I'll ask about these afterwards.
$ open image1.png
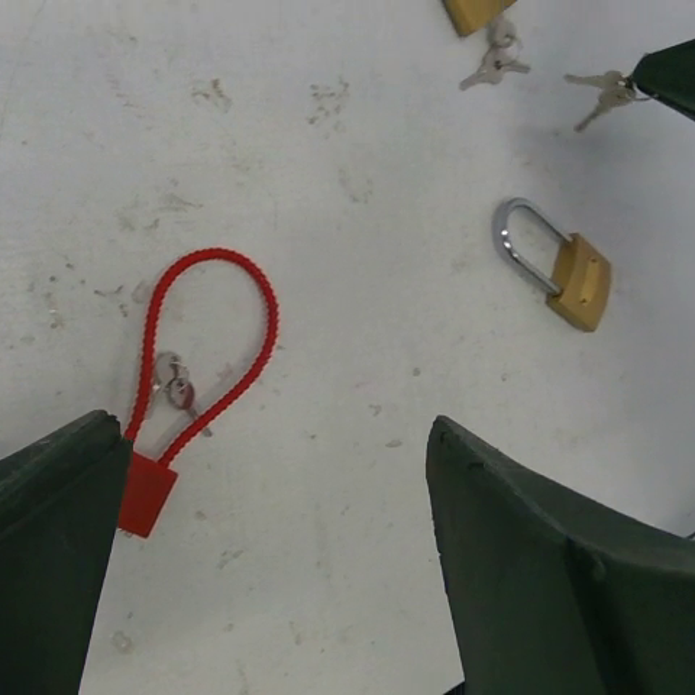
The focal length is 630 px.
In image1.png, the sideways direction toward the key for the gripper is left.
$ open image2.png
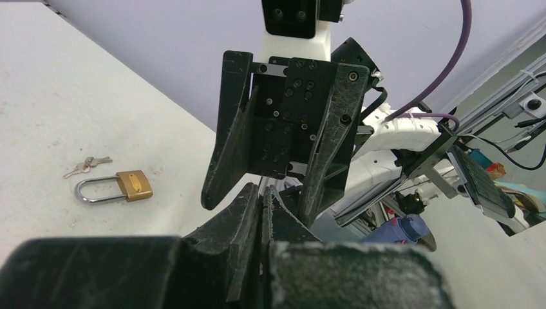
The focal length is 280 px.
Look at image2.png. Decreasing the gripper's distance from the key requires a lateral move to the left.
